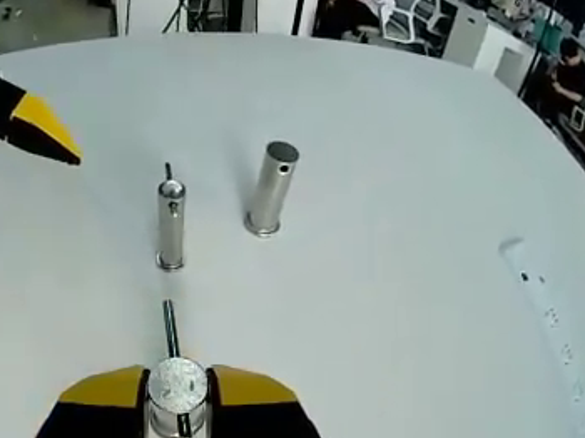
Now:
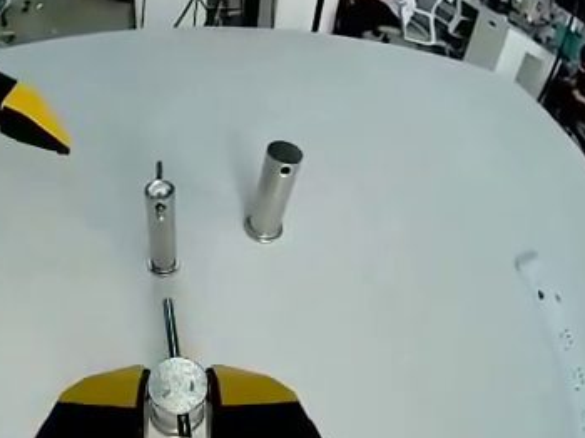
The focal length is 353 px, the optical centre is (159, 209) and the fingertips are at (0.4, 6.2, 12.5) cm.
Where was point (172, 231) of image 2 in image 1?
[181, 228]
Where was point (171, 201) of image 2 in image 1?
[182, 200]
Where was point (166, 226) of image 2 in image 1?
[176, 223]
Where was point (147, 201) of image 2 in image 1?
[160, 199]
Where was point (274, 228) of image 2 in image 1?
[273, 223]
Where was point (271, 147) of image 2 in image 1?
[270, 147]
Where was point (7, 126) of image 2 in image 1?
[15, 136]
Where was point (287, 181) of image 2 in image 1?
[285, 179]
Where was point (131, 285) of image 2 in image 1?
[129, 287]
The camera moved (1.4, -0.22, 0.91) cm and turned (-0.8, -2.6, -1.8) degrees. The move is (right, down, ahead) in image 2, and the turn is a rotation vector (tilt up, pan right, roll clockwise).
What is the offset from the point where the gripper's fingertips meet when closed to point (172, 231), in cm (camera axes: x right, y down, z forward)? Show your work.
In image 1: (181, 228)
Lens distortion: small
Corrected for the turn = (181, 228) rotated by (0.8, 2.6, 1.8) degrees = (197, 224)
Shift in x = 197 - 172 = 25 px
Pixels from centre = 197 - 159 = 38 px
Depth = (focal length · move right - pixels from centre · move ahead) / shift = (353 · 1.4 - 38 · 0.91) / 25 = (494.2 - 34.58) / 25 = 459.62 / 25 = 18.4 cm
Right of the camera = (x - centre x) · depth / focal length = (172 - 159) · 18.4 / 353 = 0.7 cm
Down from the camera = (y - centre y) · depth / focal length = (231 - 209) · 18.4 / 353 = 1.1 cm
Offset = (right, down, depth) - fingertips = (0.7, 1.1, 18.4) - (0.4, 6.2, 12.5) = (0.3, -5.1, 5.9) cm
Between the fingers? no
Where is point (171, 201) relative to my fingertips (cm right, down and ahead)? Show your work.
In image 1: (182, 200)
Lens distortion: small
Corrected for the turn = (182, 200) rotated by (0.8, 2.6, 1.8) degrees = (199, 196)
Shift in x = 199 - 171 = 28 px
Pixels from centre = 199 - 159 = 40 px
Depth = (focal length · move right - pixels from centre · move ahead) / shift = (353 · 1.4 - 40 · 0.91) / 28 = (494.2 - 36.4) / 28 = 457.8 / 28 = 16.4 cm
Right of the camera = (x - centre x) · depth / focal length = (171 - 159) · 16.4 / 353 = 0.6 cm
Down from the camera = (y - centre y) · depth / focal length = (201 - 209) · 16.4 / 353 = -0.4 cm
Offset = (right, down, depth) - fingertips = (0.6, -0.4, 16.4) - (0.4, 6.2, 12.5) = (0.2, -6.6, 3.9) cm
Between the fingers? no
